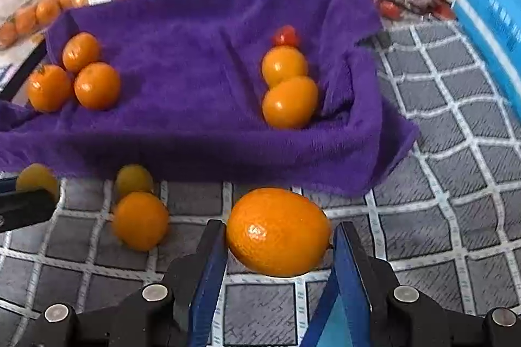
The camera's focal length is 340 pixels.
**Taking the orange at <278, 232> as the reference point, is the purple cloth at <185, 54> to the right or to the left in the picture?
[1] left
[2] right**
[1] left

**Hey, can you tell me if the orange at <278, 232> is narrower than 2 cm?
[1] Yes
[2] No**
[2] No

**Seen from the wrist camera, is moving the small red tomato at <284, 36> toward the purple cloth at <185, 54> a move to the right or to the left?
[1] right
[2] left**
[2] left

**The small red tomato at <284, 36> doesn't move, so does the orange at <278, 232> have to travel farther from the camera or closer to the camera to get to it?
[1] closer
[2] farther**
[2] farther

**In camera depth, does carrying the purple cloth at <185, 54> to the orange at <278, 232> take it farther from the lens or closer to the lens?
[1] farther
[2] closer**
[2] closer

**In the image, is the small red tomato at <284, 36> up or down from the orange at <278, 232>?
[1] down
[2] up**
[2] up

